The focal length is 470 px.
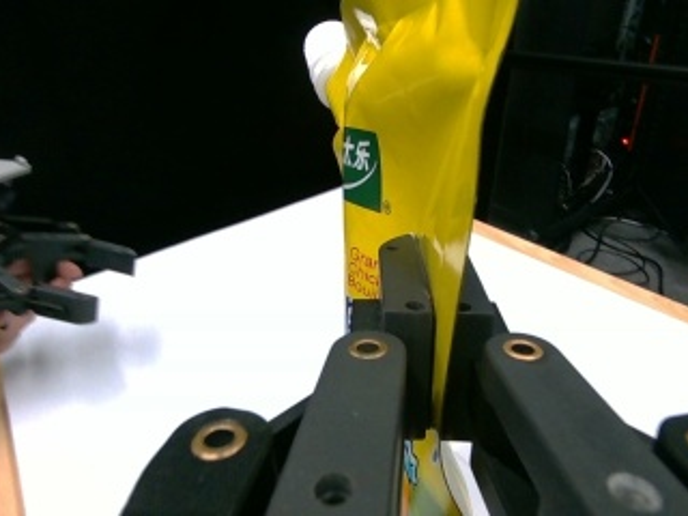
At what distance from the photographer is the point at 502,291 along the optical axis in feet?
1.535

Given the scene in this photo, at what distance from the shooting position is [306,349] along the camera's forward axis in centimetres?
42.8

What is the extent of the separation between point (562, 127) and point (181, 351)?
1.384 metres

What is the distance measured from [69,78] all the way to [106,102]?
2.71 inches

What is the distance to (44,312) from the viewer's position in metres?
0.335

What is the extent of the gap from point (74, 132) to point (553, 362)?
106.6cm

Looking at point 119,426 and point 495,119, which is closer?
point 119,426

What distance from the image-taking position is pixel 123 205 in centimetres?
102.7

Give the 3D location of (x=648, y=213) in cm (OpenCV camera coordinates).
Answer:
(113.5, -16.4, 165.4)

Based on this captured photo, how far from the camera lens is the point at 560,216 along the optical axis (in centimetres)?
164.3

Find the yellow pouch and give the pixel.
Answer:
[428,140]

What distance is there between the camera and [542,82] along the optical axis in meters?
1.347

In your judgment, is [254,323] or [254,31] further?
[254,31]

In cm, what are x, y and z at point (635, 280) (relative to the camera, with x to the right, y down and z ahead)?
(97.3, 7.5, 148.6)

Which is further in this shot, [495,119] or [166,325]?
[495,119]

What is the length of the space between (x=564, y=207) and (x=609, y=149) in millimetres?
306

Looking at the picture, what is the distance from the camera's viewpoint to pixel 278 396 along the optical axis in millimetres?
383

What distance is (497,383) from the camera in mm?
66
